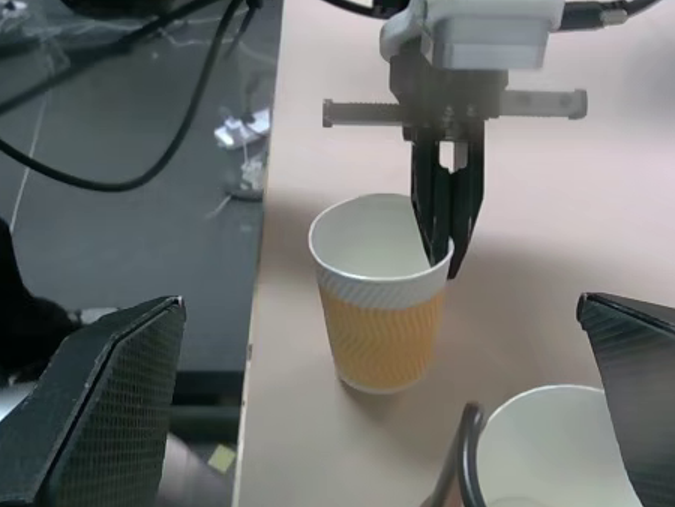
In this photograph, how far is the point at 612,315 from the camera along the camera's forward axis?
9.5 cm

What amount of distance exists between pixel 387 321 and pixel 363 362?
36mm

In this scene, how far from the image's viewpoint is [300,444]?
0.31m

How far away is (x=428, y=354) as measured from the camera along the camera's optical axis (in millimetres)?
317

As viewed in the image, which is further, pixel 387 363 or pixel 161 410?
pixel 387 363

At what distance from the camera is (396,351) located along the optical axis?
0.973 feet

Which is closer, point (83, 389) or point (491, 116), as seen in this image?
point (83, 389)

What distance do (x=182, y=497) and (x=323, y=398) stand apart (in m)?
0.18

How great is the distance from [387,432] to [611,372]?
0.760 feet

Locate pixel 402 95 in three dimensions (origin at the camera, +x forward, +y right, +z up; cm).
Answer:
(28.0, 3.1, 7.4)

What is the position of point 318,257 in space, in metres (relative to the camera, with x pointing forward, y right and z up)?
(0.275, -0.008, -0.002)

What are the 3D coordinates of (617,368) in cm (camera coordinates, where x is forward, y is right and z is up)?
(9.2, 4.3, -1.8)

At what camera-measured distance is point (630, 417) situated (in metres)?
0.09

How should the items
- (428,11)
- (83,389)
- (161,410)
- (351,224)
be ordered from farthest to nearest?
(351,224) → (428,11) → (161,410) → (83,389)

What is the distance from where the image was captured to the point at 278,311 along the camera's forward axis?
371mm

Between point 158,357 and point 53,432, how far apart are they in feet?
0.09

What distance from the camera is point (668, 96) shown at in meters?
0.54

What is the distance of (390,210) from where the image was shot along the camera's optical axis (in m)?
0.30

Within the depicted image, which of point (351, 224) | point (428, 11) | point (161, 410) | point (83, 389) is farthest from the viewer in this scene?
point (351, 224)

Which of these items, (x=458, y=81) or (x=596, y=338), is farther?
(x=458, y=81)

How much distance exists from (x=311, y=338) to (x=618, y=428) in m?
0.27

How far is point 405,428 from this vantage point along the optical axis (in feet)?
1.03
